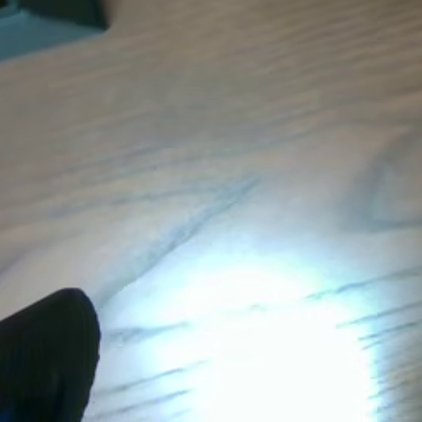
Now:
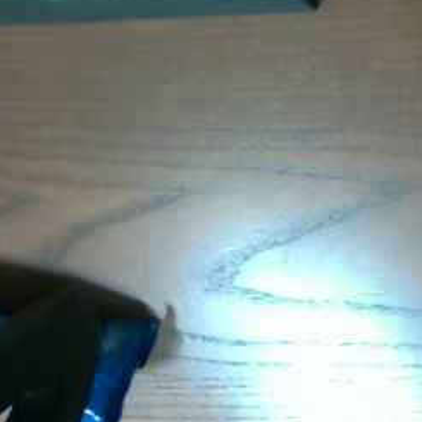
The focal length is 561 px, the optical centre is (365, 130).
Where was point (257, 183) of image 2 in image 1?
[95, 221]
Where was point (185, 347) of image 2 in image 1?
hidden
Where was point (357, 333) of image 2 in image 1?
[241, 340]
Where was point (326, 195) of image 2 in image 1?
[171, 213]
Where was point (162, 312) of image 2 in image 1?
hidden
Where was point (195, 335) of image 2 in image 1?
hidden
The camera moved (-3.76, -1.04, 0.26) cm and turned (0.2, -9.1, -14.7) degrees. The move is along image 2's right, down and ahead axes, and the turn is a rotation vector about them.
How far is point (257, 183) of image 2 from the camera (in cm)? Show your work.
Same point in image 1: (95, 221)
Lens distortion: small
Corrected for the turn = (95, 221) rotated by (-0.2, 9.1, 14.7) degrees = (184, 161)
Disparity in x = 184 - 257 = -73 px
Pixels from centre = 184 - 365 = -181 px
Depth = (focal length * move right - pixels from centre * move ahead) / disparity = (561 * (-3.76) - (-181) * 0.26) / (-73) = (-2109.36 - (-47.06)) / (-73) = -2062.3 / (-73) = 28.3 cm
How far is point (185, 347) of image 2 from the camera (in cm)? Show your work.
Same point in image 1: hidden, so can't triangulate
Depth by eye: about 28.6 cm
